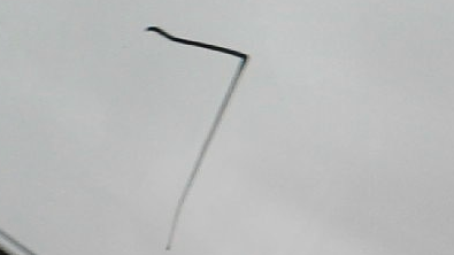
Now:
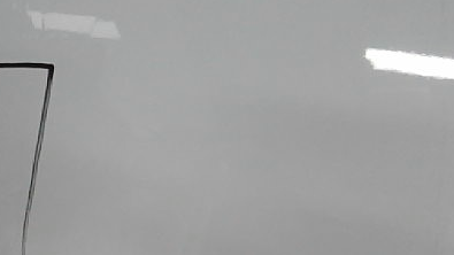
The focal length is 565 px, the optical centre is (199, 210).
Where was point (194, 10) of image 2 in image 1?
[415, 36]
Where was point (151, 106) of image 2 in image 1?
[338, 122]
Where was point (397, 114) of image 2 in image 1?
out of view
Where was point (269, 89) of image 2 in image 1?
out of view
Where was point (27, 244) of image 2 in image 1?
[179, 217]
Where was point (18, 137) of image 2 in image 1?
[196, 117]
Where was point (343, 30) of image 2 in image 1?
out of view
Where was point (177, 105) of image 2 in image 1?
[367, 129]
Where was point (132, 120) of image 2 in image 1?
[314, 131]
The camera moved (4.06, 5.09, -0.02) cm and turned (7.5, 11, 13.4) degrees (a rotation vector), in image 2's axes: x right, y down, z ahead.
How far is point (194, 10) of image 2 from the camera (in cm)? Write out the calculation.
Match in image 1: (415, 36)
Lens distortion: small
With the camera's turn undone = (415, 36) rotated by (-7.5, -11, -13.4) degrees = (260, 90)
Shift in y = 90 − 10 = 80 px
Pixels from centre = 90 − 210 = -120 px
Depth = (focal length × move down − pixels from centre × move ahead) ÷ shift = (565 × 5.09 − (-120) × (-0.02)) ÷ 80 = (2875.85 − 2.4) ÷ 80 = 2873.45 ÷ 80 = 35.9 cm
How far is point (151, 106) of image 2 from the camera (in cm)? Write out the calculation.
Match in image 1: (338, 122)
Lens distortion: small
With the camera's turn undone = (338, 122) rotated by (-7.5, -11, -13.4) degrees = (212, 181)
Shift in y = 181 − 106 = 75 px
Pixels from centre = 181 − 210 = -29 px
Depth = (focal length × move down − pixels from centre × move ahead) ÷ shift = (565 × 5.09 − (-29) × (-0.02)) ÷ 75 = (2875.85 − 0.58) ÷ 75 = 2875.27 ÷ 75 = 38.3 cm
